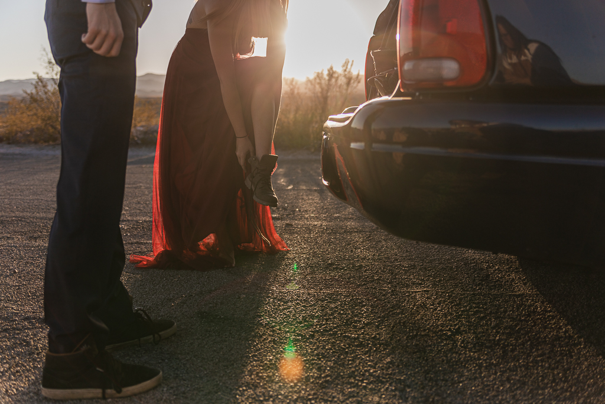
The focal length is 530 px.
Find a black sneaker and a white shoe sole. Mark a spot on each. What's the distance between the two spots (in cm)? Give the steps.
Black sneaker: pixel (94, 375), depth ~ 130.8 cm
White shoe sole: pixel (100, 392), depth ~ 130.6 cm
Offset in the image plane ~ 4.2 cm
Depth offset = 130.8 - 130.6 = 0.2 cm
Distance = sqrt(offset in the image plane**2 + depth offset**2) = sqrt(4.2**2 + 0.2**2) = 4.2 cm
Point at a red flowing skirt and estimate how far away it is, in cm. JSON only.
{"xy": [204, 167], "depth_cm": 202.8}
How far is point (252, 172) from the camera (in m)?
2.007
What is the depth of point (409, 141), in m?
1.320
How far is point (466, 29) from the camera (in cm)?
130.6
